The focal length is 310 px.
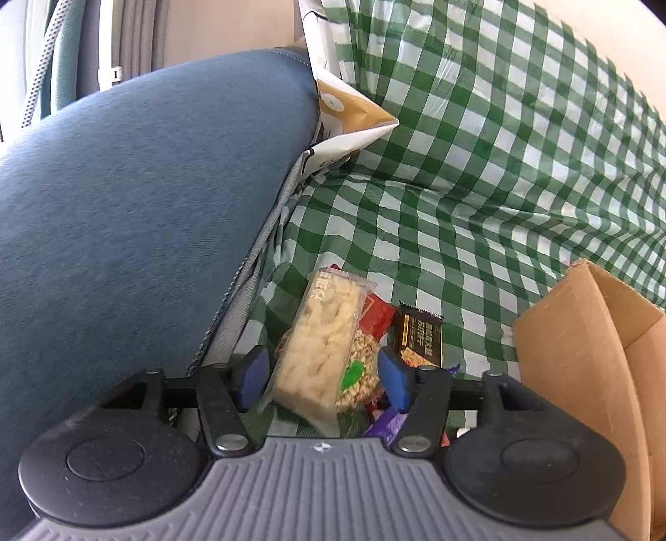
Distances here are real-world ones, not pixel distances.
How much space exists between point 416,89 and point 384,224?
0.196m

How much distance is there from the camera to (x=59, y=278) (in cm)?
8.0

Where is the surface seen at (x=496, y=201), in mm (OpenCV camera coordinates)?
(275, -123, 430)

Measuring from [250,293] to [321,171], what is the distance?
0.247 meters

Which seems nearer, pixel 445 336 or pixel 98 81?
pixel 445 336

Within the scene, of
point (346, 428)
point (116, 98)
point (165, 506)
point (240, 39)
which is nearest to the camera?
point (165, 506)

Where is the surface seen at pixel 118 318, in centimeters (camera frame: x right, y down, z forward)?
(-8.0, 1.6, 10.0)

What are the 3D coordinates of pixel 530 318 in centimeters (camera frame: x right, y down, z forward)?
(24.1, 4.8, 30.1)

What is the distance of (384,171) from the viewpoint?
17.81 inches

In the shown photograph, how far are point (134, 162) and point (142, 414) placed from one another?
11.9 cm

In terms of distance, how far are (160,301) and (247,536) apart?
11.1cm

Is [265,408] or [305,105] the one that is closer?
[265,408]

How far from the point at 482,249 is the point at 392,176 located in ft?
0.589

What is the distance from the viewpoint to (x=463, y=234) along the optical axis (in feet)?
1.421

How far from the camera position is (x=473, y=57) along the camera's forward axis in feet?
1.053

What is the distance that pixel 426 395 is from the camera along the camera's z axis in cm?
8.0

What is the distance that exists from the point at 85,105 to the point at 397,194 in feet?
1.370

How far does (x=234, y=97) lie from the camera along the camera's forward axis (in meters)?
0.214

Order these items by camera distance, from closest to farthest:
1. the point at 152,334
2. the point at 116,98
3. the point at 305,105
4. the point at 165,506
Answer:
the point at 165,506, the point at 152,334, the point at 116,98, the point at 305,105

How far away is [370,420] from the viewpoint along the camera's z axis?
0.729 ft

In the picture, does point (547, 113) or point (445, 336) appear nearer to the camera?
point (445, 336)

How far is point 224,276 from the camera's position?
0.669 feet

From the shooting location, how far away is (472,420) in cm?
24.4
